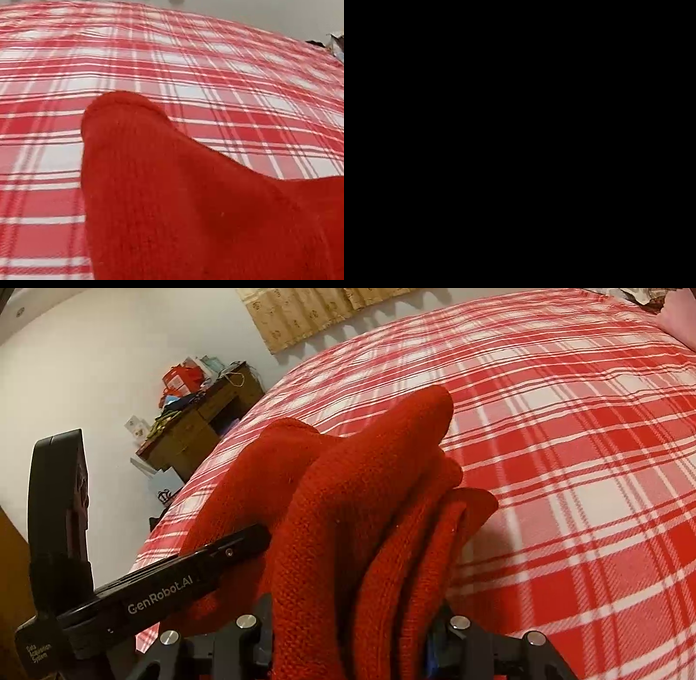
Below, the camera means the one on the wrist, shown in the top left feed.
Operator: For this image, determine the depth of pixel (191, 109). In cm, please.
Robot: 41 centimetres
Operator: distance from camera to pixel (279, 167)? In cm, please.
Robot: 35 centimetres
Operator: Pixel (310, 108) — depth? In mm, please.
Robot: 541 millimetres
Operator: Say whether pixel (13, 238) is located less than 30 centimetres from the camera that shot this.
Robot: yes
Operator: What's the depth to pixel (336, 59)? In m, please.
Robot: 1.18 metres
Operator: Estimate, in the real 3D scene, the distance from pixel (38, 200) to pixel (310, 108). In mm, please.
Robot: 507 millimetres
